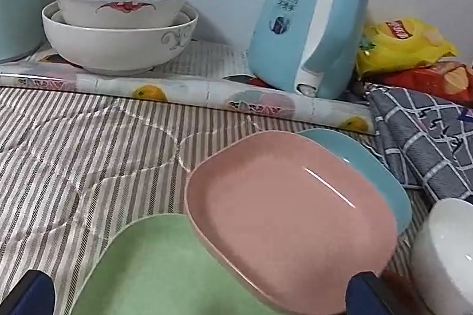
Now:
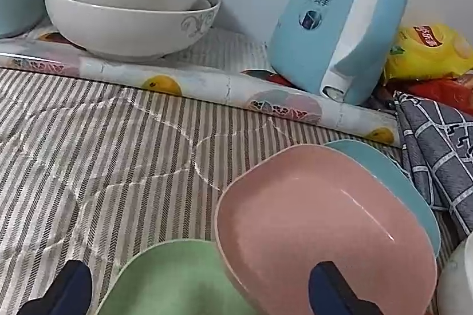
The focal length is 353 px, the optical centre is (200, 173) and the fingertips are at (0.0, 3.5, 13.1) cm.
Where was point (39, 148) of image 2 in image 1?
[45, 152]
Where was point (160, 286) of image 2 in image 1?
[143, 254]
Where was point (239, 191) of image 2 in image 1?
[206, 172]
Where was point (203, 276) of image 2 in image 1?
[179, 244]
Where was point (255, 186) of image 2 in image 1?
[221, 167]
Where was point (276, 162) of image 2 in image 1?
[241, 146]
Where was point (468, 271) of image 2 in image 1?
[433, 234]
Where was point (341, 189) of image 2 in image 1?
[304, 168]
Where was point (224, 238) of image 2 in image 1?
[196, 211]
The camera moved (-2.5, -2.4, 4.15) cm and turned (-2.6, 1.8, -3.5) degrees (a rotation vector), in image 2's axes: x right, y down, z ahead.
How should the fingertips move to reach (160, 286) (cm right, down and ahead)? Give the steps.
In image 1: (143, 254)
Lens distortion: small
Corrected for the turn = (143, 254) rotated by (2.6, -1.8, 3.5) degrees = (128, 234)
Parallax in y = 234 - 286 = -52 px
Pixels from centre = 234 - 173 = 61 px
Depth = (focal length * move down - pixels from centre * move ahead) / parallax = (353 * (-2.4) - 61 * 4.15) / (-52) = (-847.2 - 253.15) / (-52) = -1100.35 / (-52) = 21.2 cm
Right of the camera: about -2.5 cm
Down from the camera: about 7.1 cm
Offset = (right, down, depth) - fingertips = (-2.5, 7.1, 21.2) - (0.0, 3.5, 13.1) = (-2.5, 3.6, 8.1) cm
Would the fingertips close on that exact spot? no
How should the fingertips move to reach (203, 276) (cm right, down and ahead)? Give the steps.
In image 1: (179, 244)
Lens distortion: small
Corrected for the turn = (179, 244) rotated by (2.6, -1.8, 3.5) degrees = (164, 226)
Parallax in y = 226 - 276 = -50 px
Pixels from centre = 226 - 173 = 53 px
Depth = (focal length * move down - pixels from centre * move ahead) / parallax = (353 * (-2.4) - 53 * 4.15) / (-50) = (-847.2 - 219.95) / (-50) = -1067.15 / (-50) = 21.3 cm
Right of the camera: about 0.1 cm
Down from the camera: about 6.5 cm
Offset = (right, down, depth) - fingertips = (0.1, 6.5, 21.3) - (0.0, 3.5, 13.1) = (0.1, 3.0, 8.2) cm
Would the fingertips close on that exact spot? no
